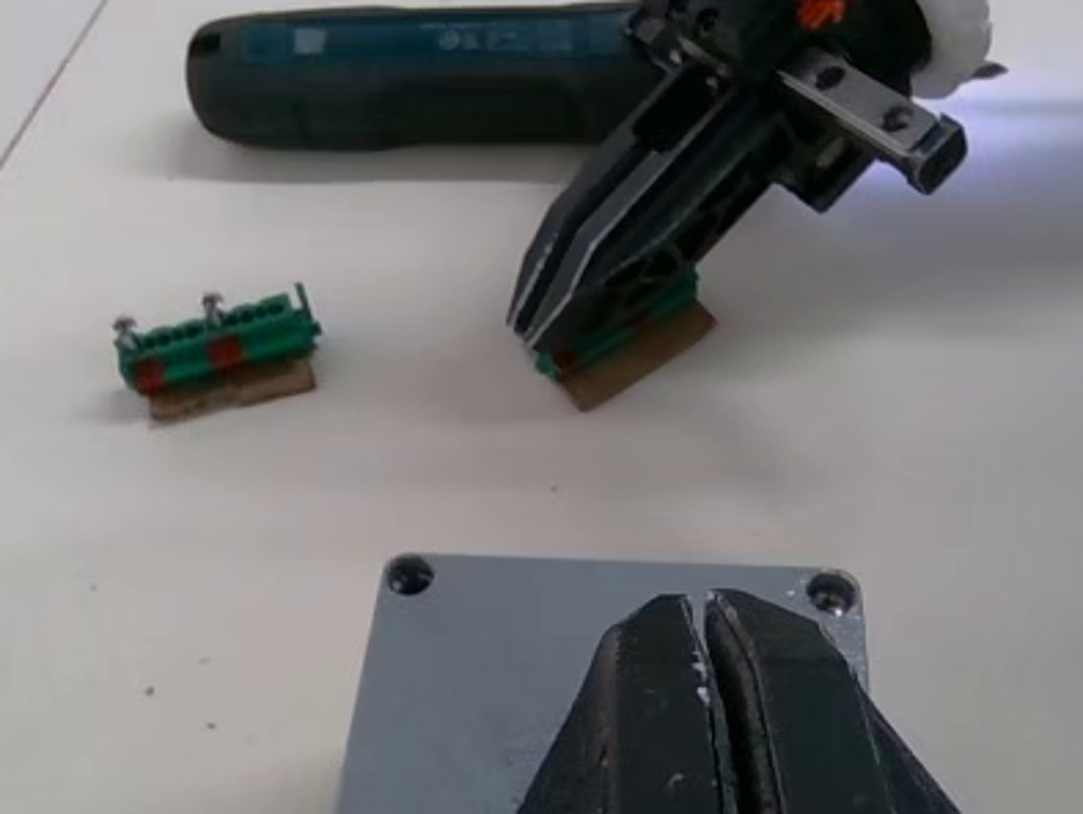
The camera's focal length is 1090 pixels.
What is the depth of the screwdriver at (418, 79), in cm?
29.9
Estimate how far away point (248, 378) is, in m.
0.273
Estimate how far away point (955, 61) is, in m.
0.250
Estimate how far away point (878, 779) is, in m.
0.067
